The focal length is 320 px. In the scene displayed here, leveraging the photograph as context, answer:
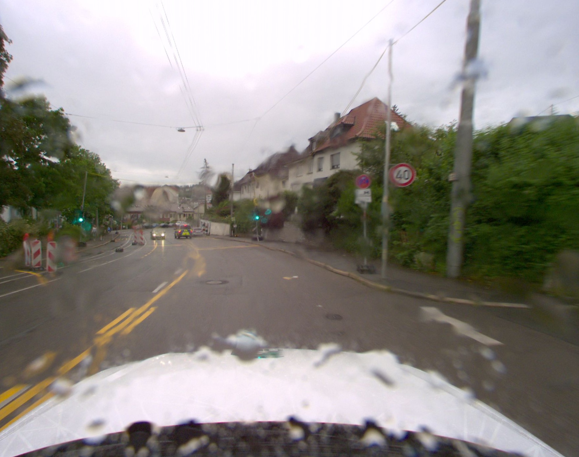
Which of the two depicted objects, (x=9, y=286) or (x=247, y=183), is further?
(x=247, y=183)

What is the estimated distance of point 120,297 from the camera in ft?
22.4

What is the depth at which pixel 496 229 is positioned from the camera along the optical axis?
7937mm

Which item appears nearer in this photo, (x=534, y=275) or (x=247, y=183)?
(x=534, y=275)

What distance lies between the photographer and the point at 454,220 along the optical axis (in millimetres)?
8778

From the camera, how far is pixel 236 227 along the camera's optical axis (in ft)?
136

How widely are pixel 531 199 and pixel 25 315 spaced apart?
9842 mm

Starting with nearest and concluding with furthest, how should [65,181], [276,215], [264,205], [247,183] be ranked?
[65,181]
[276,215]
[264,205]
[247,183]

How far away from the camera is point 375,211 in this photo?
13.7 meters

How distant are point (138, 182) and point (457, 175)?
77.0 feet

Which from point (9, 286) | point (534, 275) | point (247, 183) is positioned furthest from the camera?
point (247, 183)

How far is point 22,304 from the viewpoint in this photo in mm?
6069

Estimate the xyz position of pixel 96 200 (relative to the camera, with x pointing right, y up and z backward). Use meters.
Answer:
(-22.68, 3.21, -34.70)

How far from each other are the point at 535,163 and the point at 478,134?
2.04m

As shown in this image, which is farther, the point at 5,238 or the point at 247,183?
the point at 247,183

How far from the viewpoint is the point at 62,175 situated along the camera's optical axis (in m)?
21.9

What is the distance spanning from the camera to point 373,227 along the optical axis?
14.7 metres

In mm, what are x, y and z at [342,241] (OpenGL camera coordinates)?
(2586, -682, -17038)

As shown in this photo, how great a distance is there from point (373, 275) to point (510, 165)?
12.8 feet

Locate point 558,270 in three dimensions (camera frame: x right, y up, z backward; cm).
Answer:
(489, -78, -653)

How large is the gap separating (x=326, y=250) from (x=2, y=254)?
17.4m

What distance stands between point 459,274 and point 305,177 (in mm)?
27606

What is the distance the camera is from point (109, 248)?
24.8m
